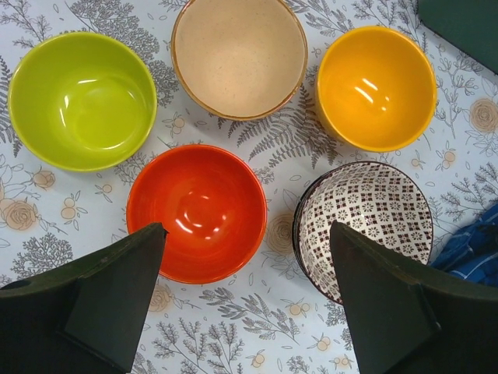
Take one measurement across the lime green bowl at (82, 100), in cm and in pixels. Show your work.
Real span ≈ 11.1 cm
Edge pixels: (65, 168), (99, 34)
Span in pixels = √((99 - 65)² + (168 - 34)²) = 138 px
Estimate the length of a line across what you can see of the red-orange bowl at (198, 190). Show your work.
Real span ≈ 10.9 cm
Edge pixels: (157, 157), (240, 267)
Span in pixels = √((240 - 157)² + (267 - 157)²) = 138 px
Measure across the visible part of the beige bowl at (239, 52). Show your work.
Real span ≈ 10.8 cm
Edge pixels: (173, 59), (306, 59)
Span in pixels = 306 - 173 = 133 px
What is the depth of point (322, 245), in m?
0.283
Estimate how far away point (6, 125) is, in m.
0.281
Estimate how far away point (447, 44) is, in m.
0.338
